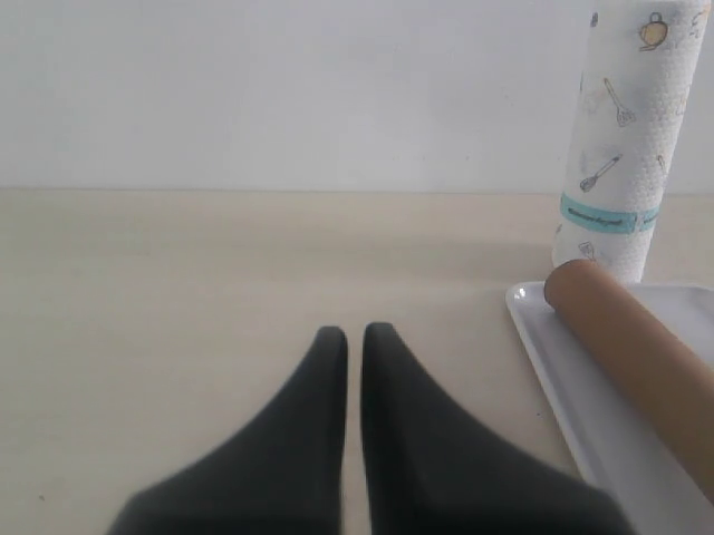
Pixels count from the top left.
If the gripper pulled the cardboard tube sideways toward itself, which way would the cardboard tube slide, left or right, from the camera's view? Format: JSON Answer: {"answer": "left"}
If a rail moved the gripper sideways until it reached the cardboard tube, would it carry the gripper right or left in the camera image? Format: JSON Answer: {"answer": "right"}
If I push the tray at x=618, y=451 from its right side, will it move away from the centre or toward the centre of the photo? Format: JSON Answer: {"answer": "toward the centre"}
